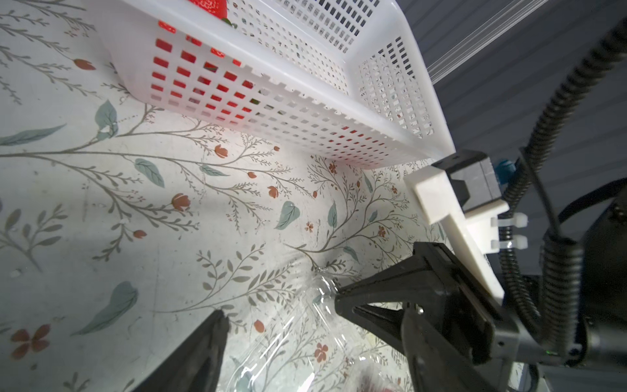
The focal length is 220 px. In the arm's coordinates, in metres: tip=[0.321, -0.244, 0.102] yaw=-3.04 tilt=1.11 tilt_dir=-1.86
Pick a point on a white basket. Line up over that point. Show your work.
White basket: pixel (325, 56)
Going straight down, the gripper lands at: (238, 322)
Offset right in the picture ~ 0.074 m
Offset up in the picture ~ 0.346 m
Picture right, in the arm's axes = (cos(yaw), sin(yaw)) = (cos(-3.04), sin(-3.04)) = (-0.995, -0.101)
Picture up, in the arm's axes = (-sin(yaw), cos(yaw)) = (0.101, -0.995)
Move = offset right * picture right + offset up * picture up = 0.074 * (-0.995, -0.101) + 0.346 * (0.101, -0.995) = (-0.039, -0.352) m
New position = tip + move = (0.321, -0.244) + (-0.039, -0.352) = (0.282, -0.596) m
Length of the move = sqrt((-0.039)**2 + (-0.352)**2) = 0.354 m
Lined up already (within 0.02 m)? 0.354 >= 0.02, so no
